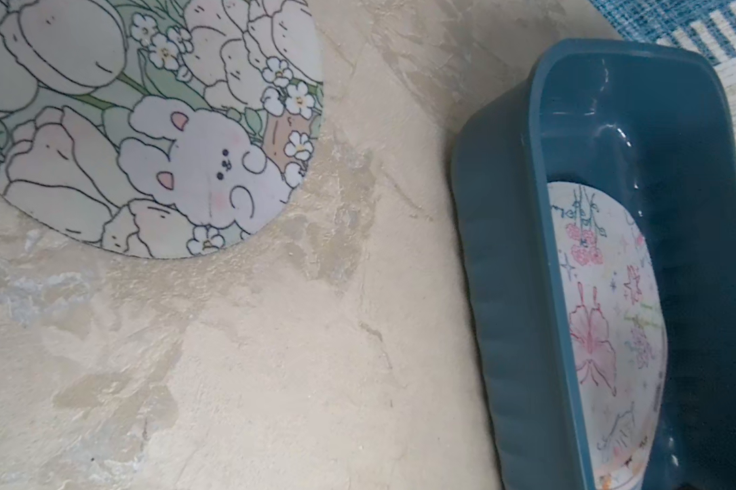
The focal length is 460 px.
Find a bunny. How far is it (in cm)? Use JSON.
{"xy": [218, 179], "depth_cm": 20.8}
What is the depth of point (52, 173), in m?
0.17
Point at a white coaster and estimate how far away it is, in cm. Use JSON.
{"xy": [114, 49], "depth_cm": 18.9}
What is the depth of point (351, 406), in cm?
24.1
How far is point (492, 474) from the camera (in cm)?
29.3
